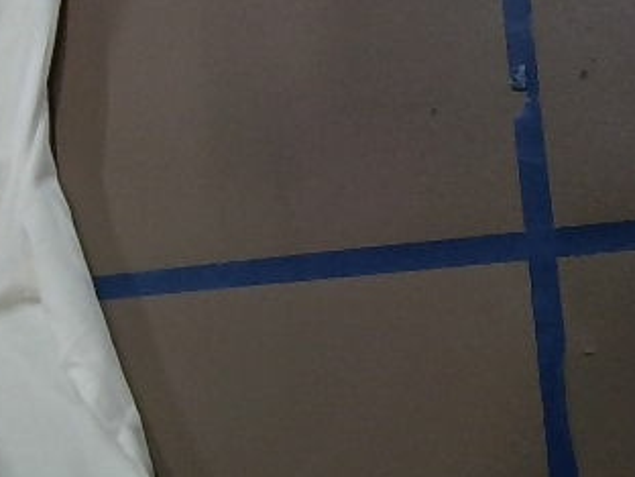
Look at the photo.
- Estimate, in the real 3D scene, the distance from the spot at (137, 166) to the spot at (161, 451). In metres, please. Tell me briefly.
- roughly 0.111 meters
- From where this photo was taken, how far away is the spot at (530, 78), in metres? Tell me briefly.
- About 0.326 meters.
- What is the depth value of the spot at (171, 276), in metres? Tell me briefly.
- About 0.370 meters from the camera.
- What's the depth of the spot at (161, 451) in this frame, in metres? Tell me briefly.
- Estimated at 0.367 meters.
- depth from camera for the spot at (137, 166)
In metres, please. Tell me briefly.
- 0.380 meters from the camera.
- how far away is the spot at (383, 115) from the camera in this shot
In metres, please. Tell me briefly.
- That's 0.345 meters.
